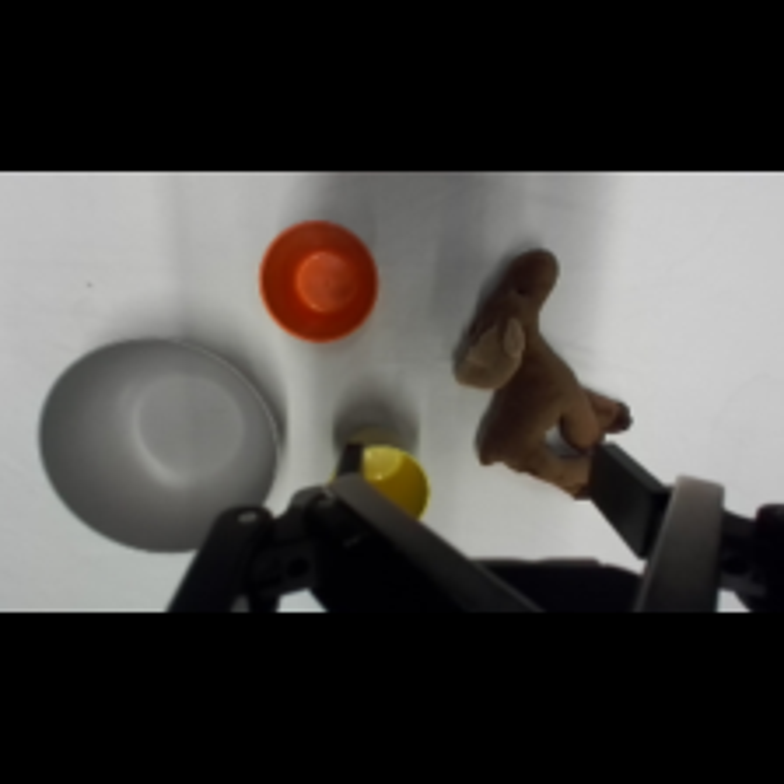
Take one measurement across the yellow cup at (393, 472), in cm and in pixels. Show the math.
Real size ≈ 7.3 cm
Endpoints: (368, 447), (425, 504)
Size in pixels = √((425 - 368)² + (504 - 447)²) = 81 px
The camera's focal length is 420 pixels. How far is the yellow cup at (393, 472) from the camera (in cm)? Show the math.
Depth = focal length × real size / size in pixels = 420 × 7.3 / 81 = 37.9 cm
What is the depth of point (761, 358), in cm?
41.2
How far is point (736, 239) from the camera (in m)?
0.382
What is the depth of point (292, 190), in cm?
34.2
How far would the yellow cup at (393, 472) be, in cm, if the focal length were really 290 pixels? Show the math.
Depth = focal length × real size / size in pixels = 290 × 7.3 / 81 = 26.1 cm
